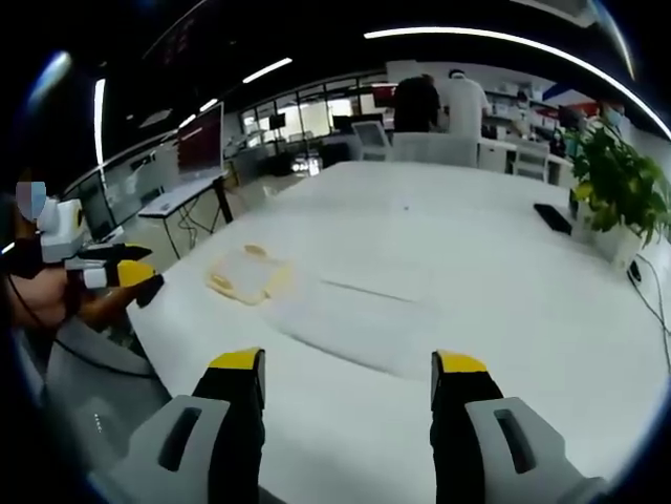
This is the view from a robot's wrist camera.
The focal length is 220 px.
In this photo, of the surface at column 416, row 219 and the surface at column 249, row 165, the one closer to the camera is the surface at column 416, row 219.
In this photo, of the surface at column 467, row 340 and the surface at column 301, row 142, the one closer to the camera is the surface at column 467, row 340.
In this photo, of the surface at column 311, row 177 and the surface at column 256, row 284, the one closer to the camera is the surface at column 256, row 284.
